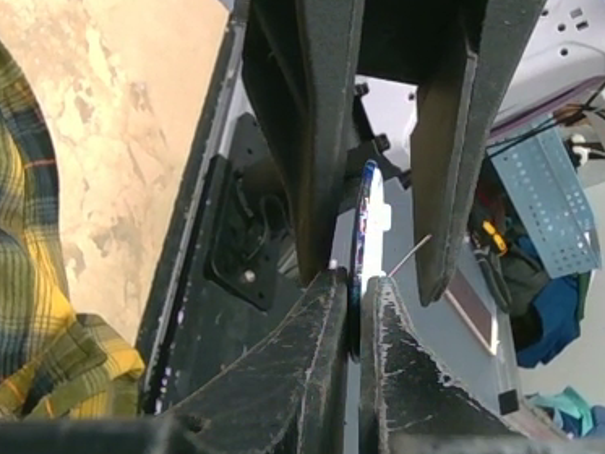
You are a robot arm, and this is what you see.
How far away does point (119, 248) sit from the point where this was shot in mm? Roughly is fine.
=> 501 millimetres.
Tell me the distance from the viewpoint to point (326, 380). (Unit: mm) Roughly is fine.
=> 92 millimetres.
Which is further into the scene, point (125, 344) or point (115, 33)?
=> Point (115, 33).
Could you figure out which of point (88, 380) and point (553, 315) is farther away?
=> Point (553, 315).
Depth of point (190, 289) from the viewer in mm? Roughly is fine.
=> 533 millimetres.
